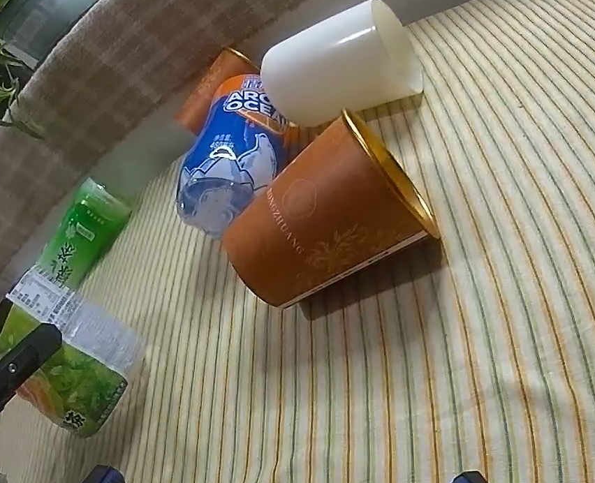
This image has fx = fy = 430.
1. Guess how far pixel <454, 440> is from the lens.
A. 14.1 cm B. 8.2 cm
A
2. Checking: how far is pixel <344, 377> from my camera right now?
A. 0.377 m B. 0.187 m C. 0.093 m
B
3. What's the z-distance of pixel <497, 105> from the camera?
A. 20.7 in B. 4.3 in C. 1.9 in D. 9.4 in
D
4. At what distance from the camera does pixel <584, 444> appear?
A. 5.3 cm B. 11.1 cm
B
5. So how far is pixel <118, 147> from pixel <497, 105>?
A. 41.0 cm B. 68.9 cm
A
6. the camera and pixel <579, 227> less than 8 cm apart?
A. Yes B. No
B
